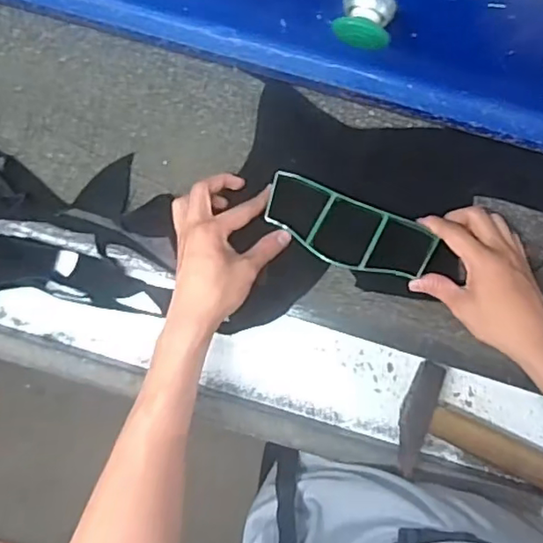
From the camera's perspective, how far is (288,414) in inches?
23.69

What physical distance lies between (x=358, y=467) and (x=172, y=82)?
424mm

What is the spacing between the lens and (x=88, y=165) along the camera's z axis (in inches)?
23.75

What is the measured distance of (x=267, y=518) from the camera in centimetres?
56.1

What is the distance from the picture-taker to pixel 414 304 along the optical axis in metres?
0.566

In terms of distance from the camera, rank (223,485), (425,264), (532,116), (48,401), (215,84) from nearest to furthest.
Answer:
(532,116) → (425,264) → (215,84) → (223,485) → (48,401)

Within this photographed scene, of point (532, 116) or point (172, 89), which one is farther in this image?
point (172, 89)

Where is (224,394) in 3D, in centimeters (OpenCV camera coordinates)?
(-4.3, 11.7, 60.4)

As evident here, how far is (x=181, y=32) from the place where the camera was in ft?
1.607

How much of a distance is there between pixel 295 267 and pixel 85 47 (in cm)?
32.7

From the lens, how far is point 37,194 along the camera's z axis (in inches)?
23.92

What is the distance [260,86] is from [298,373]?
0.300m

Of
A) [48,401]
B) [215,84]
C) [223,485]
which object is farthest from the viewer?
[48,401]

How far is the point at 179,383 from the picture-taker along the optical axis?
49.0 centimetres

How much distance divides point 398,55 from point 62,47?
37.2cm

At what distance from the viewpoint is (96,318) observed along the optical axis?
64.7 centimetres

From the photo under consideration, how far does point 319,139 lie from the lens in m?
0.580

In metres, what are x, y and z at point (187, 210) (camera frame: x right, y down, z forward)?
(-0.077, -0.060, 0.550)

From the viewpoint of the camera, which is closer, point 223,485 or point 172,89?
point 172,89

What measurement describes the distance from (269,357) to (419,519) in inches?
8.41

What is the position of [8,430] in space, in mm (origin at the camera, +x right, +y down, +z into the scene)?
(-608, 358, 1511)

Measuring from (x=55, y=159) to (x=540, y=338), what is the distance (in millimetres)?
494

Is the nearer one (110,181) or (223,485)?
(110,181)
